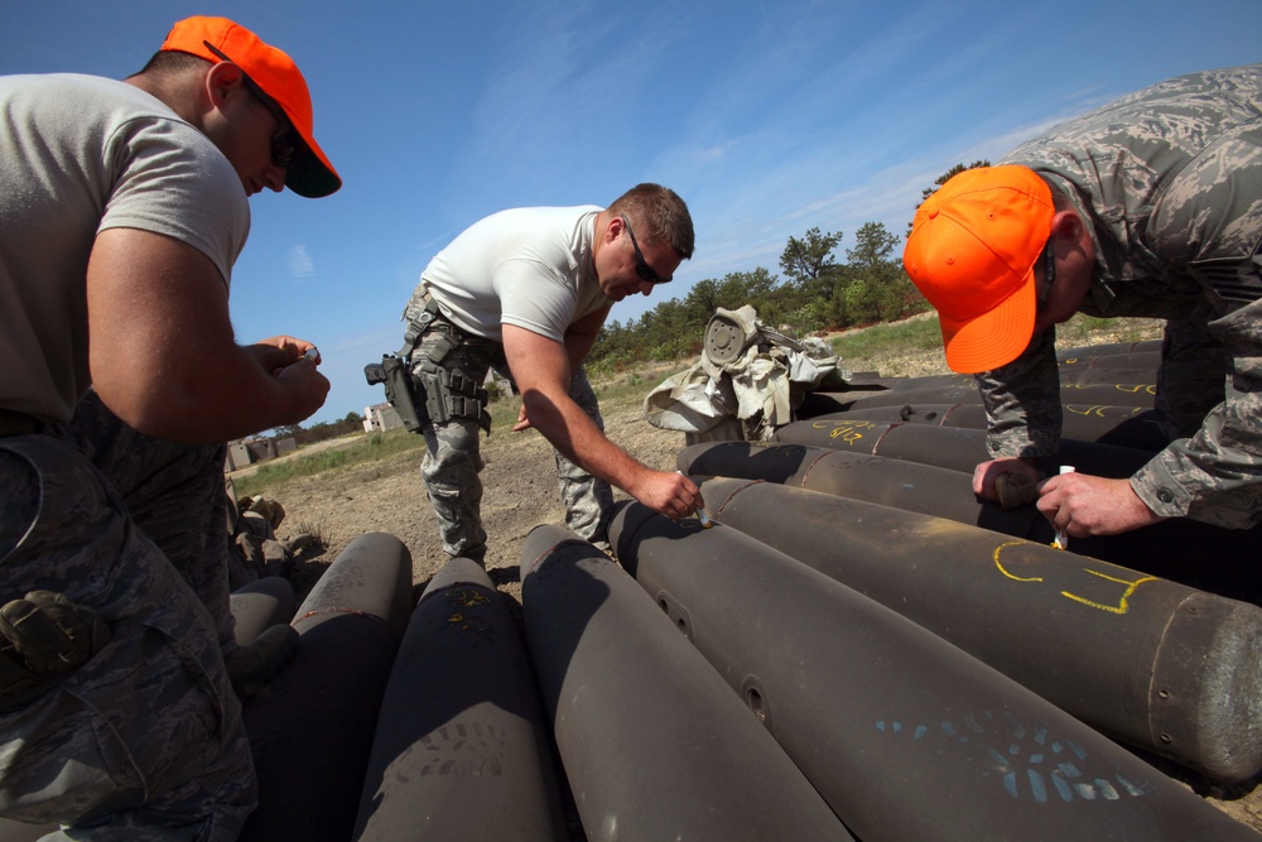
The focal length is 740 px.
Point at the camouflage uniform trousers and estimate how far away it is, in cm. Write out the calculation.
Location: (466, 457)
Opposite edges: (413, 354), (592, 540)
Apparent span = √((592 − 413)² + (540 − 354)²) = 258 px
Physical span ≈ 96.6 cm
Distance from the camera = focal length × physical span ÷ apparent span = 740 × 96.6 ÷ 258 = 277.1 cm
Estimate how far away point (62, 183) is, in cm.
115.5
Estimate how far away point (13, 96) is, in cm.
114.0
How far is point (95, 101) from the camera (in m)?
1.184
